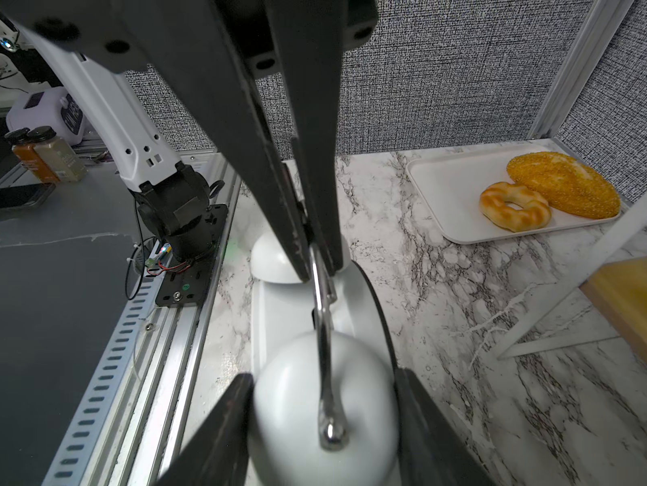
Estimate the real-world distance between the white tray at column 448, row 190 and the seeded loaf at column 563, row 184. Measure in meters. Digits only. 0.174
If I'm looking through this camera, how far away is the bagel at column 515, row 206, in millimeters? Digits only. 471
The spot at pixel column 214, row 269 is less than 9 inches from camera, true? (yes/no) No
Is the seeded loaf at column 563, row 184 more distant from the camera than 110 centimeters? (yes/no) No
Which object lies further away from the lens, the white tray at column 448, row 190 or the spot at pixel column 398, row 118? spot at pixel column 398, row 118
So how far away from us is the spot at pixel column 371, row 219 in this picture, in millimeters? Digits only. 502
